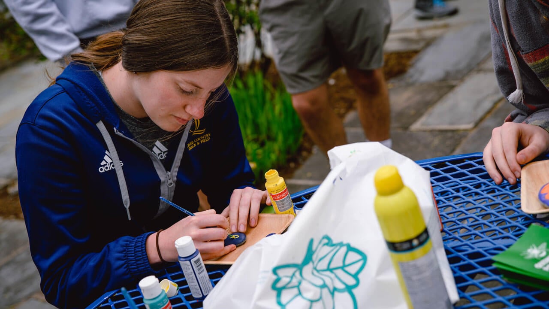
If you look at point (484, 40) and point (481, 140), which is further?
point (484, 40)

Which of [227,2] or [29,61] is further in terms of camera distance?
[29,61]

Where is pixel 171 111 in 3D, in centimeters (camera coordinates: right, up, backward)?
(-32, 13, -157)

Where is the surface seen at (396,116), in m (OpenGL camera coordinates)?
(0.94, 0.29, -3.87)

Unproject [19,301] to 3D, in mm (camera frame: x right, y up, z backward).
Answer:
(-1579, -910, -3109)

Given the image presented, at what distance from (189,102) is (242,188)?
15.5 inches

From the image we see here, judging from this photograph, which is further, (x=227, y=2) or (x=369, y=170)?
(x=227, y=2)

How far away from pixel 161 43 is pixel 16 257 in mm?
2841

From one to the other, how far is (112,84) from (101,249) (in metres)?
0.55

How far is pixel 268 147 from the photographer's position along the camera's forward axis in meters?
3.62

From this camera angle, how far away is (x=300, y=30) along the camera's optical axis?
113 inches

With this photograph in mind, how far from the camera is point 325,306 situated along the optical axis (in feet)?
3.26

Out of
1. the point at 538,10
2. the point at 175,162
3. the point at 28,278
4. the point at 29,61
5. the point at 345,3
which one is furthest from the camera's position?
the point at 29,61

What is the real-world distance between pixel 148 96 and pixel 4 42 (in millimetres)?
4030

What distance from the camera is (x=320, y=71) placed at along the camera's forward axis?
2.94 meters

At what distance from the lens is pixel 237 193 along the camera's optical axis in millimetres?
1640

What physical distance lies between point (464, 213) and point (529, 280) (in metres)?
0.33

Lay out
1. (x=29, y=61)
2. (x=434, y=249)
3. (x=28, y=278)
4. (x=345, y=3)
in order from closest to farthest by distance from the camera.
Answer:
(x=434, y=249)
(x=345, y=3)
(x=28, y=278)
(x=29, y=61)

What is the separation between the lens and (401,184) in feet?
2.73

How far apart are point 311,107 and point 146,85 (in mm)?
1551

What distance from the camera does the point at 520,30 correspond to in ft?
4.76

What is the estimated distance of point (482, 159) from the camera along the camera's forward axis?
151 cm

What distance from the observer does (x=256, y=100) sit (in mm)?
3941
